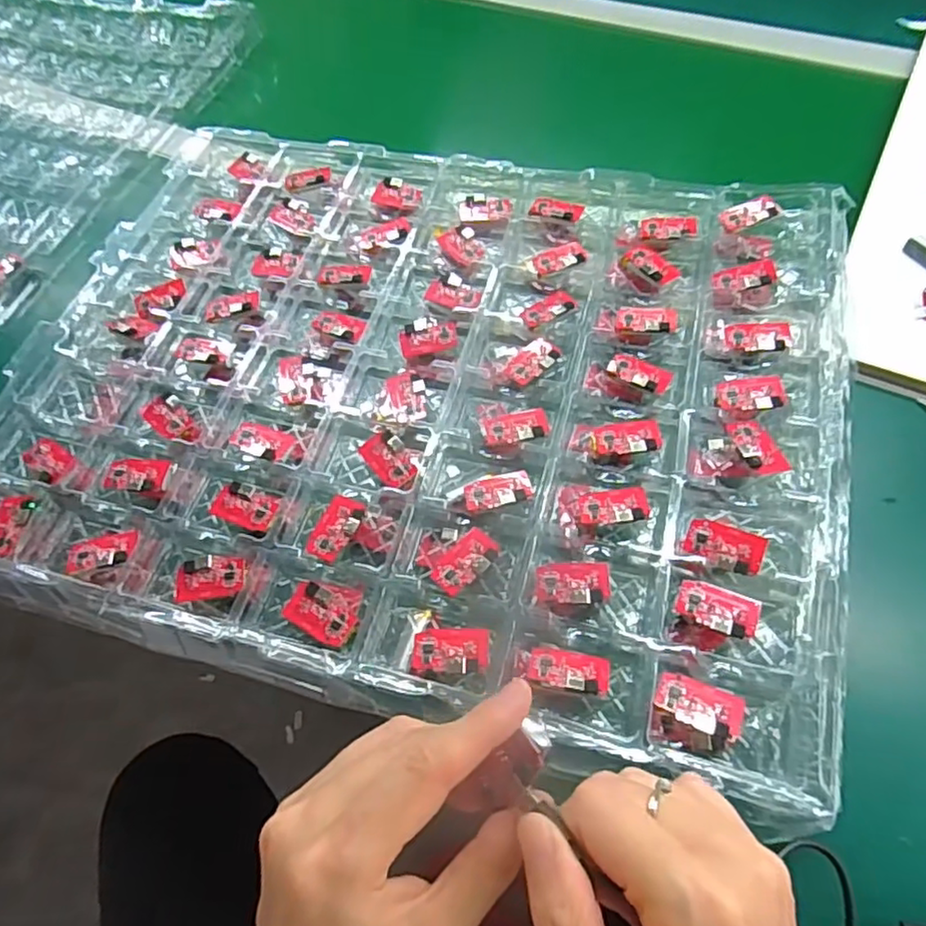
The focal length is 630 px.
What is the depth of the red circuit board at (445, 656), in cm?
29.9
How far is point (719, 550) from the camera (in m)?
0.305
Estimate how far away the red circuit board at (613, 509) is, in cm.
33.2
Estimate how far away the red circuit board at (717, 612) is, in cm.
29.9
